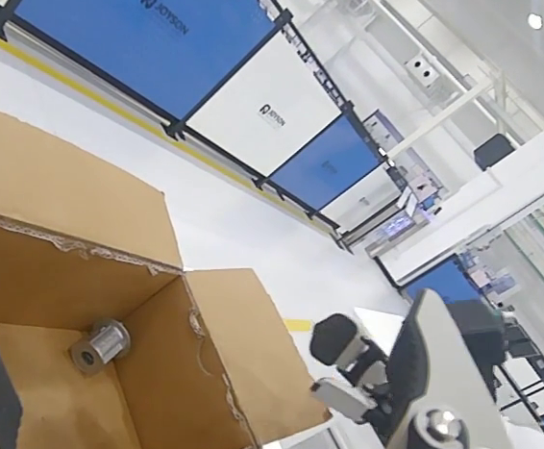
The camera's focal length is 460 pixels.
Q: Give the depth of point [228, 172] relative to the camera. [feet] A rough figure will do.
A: 13 feet.
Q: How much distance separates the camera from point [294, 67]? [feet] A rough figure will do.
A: 12 feet.
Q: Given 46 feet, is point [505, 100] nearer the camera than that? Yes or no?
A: Yes.
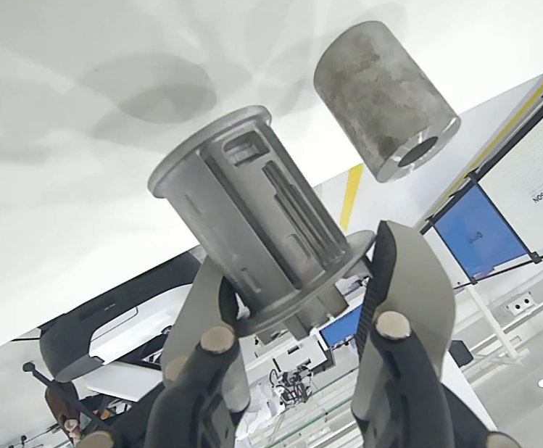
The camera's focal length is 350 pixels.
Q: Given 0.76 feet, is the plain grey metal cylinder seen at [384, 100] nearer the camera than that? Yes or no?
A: Yes.
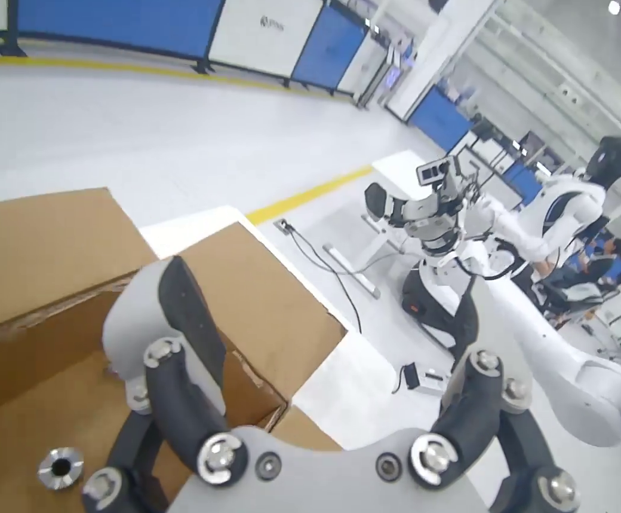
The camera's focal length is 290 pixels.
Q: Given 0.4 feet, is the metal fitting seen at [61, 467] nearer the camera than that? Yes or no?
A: No.
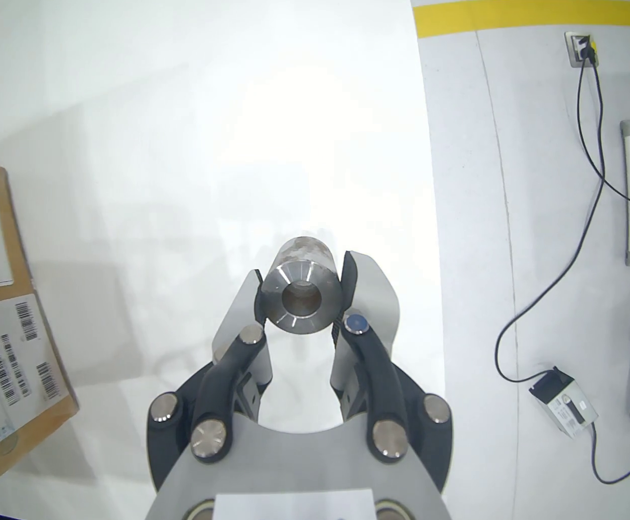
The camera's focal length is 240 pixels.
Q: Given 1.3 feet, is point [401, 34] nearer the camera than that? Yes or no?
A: Yes.
